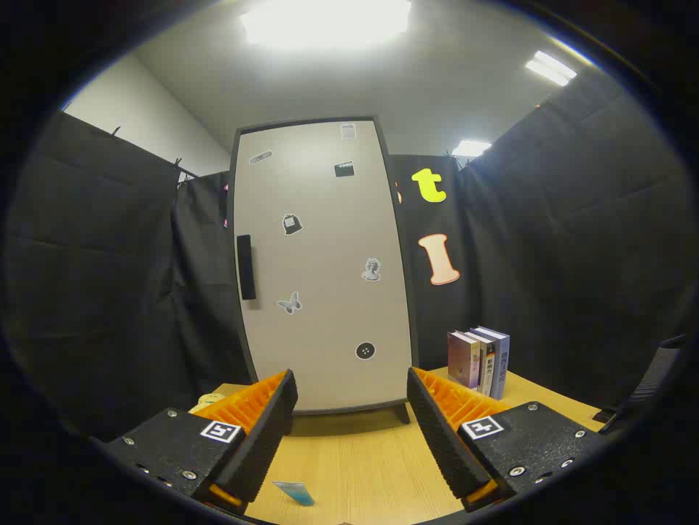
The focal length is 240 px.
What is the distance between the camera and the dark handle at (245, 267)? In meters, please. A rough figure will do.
0.44 m or so.
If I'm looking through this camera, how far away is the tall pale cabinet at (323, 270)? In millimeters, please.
456 mm or so.
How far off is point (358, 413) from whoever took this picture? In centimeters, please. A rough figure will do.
Looks like 56 cm.
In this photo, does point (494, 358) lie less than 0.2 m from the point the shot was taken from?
No
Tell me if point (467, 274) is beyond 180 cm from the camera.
No
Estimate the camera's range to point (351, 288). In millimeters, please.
Around 455 mm.
